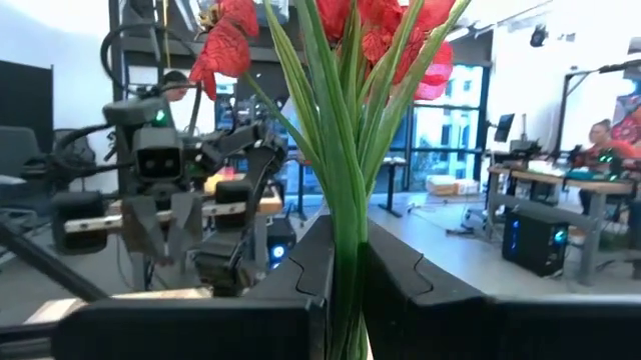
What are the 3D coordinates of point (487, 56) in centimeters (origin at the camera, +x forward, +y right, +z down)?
(492.9, 257.2, -183.6)

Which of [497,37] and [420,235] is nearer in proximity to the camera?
[420,235]

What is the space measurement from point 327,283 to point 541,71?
5.328 metres

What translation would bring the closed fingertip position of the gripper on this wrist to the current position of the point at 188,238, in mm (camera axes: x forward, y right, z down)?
(209, -138, 42)

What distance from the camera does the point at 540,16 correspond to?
14.230 ft

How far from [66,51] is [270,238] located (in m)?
2.851

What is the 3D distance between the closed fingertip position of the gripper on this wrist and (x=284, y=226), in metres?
2.260

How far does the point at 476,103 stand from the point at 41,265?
18.043 ft

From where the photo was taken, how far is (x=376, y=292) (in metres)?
0.079

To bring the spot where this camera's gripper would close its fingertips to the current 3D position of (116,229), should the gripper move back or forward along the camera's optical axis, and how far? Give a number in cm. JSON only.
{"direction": "forward", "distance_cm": 21.2}

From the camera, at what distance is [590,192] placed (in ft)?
8.462

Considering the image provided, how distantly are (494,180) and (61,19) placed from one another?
4706 mm

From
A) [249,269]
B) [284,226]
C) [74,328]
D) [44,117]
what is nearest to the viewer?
[74,328]

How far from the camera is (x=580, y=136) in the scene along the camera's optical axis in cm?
371.0

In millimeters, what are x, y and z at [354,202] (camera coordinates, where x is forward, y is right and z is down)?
(89, 10, 7)

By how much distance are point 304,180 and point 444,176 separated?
2.237 m

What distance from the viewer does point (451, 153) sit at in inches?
201.04

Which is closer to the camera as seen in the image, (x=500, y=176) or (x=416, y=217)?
(x=500, y=176)

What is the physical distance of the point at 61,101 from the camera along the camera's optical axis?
3131 millimetres

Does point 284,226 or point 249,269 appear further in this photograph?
point 284,226

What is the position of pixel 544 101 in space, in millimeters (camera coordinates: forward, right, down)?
(4215, 2951, -984)

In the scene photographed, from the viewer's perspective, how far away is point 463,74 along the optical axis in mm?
4962

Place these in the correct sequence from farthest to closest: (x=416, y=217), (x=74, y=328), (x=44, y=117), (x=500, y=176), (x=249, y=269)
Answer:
(x=416, y=217) > (x=500, y=176) > (x=44, y=117) > (x=249, y=269) > (x=74, y=328)

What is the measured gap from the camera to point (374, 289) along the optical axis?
0.266 feet

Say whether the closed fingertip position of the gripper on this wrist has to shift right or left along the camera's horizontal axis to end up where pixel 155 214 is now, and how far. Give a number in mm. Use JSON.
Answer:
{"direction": "left", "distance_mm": 166}

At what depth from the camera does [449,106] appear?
5.021 m

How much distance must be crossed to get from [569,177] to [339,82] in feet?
10.893
